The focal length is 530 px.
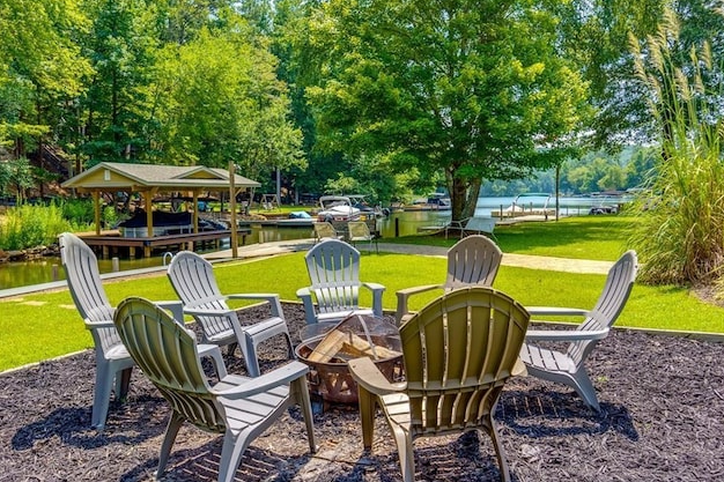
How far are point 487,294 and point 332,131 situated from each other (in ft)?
47.2

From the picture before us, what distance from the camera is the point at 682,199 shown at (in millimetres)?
6186

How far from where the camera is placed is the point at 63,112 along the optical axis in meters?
25.9

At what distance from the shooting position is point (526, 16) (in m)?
15.7

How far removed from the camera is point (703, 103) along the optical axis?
6.29 meters

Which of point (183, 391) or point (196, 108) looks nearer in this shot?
point (183, 391)

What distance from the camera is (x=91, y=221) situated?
22706 mm

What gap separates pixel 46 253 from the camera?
53.9 ft

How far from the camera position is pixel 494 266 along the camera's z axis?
16.3ft

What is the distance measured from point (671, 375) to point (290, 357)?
3.09 metres

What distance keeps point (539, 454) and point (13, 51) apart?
17131 mm

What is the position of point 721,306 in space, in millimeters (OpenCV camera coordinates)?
(4003, 735, 5886)

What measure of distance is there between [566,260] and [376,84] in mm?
6941

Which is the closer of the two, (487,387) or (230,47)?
(487,387)

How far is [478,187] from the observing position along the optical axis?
17425 millimetres

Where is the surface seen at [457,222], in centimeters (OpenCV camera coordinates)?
(282, -55, 1558)

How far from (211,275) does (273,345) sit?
3.08 feet

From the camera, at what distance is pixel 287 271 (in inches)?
385

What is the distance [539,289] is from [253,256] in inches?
318

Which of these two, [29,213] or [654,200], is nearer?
[654,200]

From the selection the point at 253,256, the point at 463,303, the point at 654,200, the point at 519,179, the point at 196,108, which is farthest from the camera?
the point at 196,108

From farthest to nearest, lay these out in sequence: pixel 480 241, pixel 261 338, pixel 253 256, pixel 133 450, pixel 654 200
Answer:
1. pixel 253 256
2. pixel 654 200
3. pixel 480 241
4. pixel 261 338
5. pixel 133 450

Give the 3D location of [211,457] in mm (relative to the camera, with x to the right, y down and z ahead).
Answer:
(-860, 1232, 3004)
